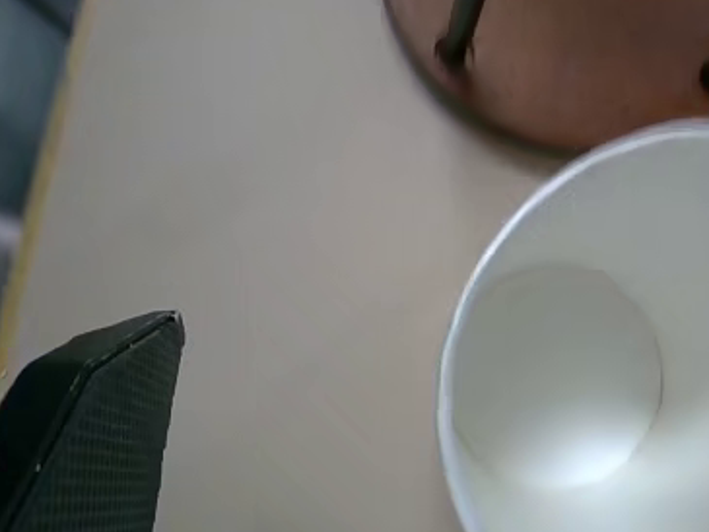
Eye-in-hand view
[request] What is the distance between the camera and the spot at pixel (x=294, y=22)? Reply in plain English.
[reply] 19 centimeters from the camera.
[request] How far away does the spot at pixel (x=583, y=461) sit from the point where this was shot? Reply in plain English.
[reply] I'd estimate 17 centimeters.
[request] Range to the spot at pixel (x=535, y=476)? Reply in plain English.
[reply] Roughly 17 centimeters from the viewpoint.
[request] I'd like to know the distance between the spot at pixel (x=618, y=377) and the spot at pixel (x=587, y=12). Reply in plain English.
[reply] It's about 9 centimeters.
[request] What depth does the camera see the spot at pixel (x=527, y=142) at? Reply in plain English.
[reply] 18 centimeters or so.
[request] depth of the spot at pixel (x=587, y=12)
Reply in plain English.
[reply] Estimated at 19 centimeters.
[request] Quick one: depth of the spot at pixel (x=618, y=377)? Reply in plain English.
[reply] Depth: 18 centimeters.
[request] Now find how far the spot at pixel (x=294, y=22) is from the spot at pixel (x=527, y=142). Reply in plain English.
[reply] Best guess: 7 centimeters.
